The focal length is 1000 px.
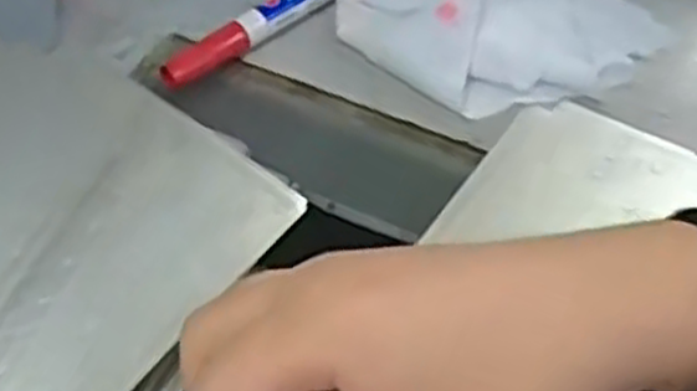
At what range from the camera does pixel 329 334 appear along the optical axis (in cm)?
26.4

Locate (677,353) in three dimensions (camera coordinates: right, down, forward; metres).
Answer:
(0.085, 0.041, 0.264)

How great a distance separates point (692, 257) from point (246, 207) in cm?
17.1

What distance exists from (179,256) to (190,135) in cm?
5.4

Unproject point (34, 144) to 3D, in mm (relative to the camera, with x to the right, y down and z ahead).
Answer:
(-119, -19, 372)

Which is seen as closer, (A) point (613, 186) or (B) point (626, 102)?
(A) point (613, 186)

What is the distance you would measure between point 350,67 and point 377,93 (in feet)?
0.068

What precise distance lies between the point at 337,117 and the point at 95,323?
160 mm

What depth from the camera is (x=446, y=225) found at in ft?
1.266

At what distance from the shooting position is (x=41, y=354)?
319 millimetres

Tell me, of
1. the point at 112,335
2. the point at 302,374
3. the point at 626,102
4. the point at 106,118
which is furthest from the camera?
the point at 626,102

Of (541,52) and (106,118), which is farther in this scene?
(541,52)

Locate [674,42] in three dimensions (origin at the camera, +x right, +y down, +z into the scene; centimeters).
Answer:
(14.7, -6.9, 47.1)

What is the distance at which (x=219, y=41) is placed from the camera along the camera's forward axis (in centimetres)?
46.5

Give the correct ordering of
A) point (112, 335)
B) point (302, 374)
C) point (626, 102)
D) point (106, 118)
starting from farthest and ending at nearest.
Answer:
point (626, 102) → point (106, 118) → point (112, 335) → point (302, 374)

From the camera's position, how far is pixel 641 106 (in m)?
0.445

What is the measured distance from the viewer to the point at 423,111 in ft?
1.454

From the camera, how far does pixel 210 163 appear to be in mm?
387

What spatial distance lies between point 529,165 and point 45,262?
0.187 metres

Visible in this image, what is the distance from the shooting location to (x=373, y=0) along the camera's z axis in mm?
485

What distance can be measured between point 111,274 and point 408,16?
0.198 m

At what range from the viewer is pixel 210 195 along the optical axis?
38.1cm
